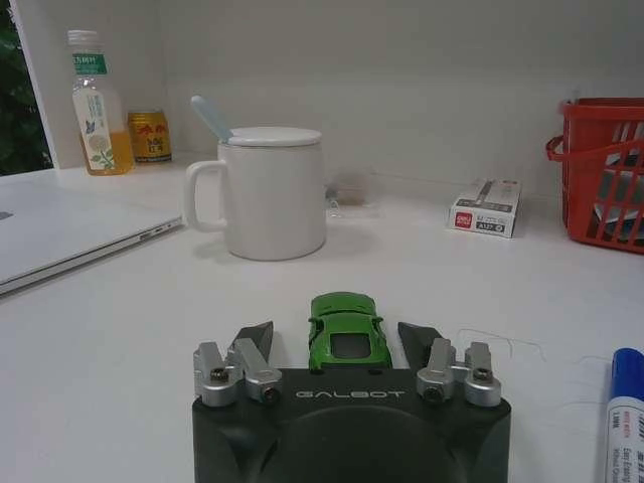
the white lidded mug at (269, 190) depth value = 297 mm
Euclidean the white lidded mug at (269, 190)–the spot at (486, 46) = 357 mm
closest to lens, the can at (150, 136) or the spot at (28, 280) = the spot at (28, 280)
